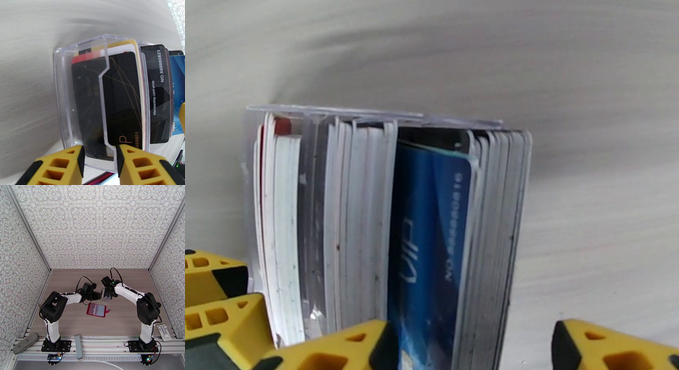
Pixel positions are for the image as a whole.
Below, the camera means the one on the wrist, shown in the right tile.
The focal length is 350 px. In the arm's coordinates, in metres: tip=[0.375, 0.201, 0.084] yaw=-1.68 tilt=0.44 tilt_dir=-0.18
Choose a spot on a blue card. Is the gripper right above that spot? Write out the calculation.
Blue card: at (431, 259)
Spot straight below the gripper: (489, 339)
Gap right in the image ≈ -0.016 m
Gap up in the image ≈ 0.025 m
Image right, in the arm's axes = (cos(yaw), sin(yaw)) = (cos(-1.68), sin(-1.68)) = (-0.109, -0.994)
Image up, in the arm's axes = (-sin(yaw), cos(yaw)) = (0.994, -0.109)
Move = gap right × image right + gap up × image up = -0.016 × (-0.109, -0.994) + 0.025 × (0.994, -0.109) = (0.027, 0.013) m
New position = tip + move = (0.375, 0.201) + (0.027, 0.013) = (0.402, 0.214) m
Distance to move = √(0.027² + 0.013²) = 0.030 m
Lined up (within 0.02 m)? 0.030 ≥ 0.02, so no
